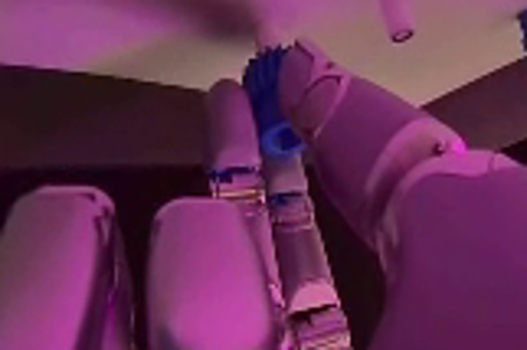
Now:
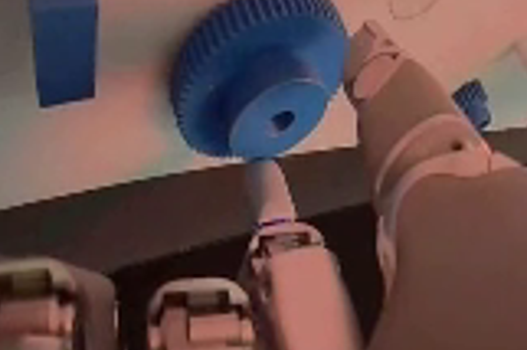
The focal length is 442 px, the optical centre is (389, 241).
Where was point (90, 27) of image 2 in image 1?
moved
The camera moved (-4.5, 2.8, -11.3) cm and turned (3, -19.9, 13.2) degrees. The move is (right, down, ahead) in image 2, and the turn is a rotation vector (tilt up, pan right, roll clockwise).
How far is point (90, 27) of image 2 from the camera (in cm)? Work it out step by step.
Match in image 1: it moved, so can't triangulate
Depth by eye ≈ 6.7 cm
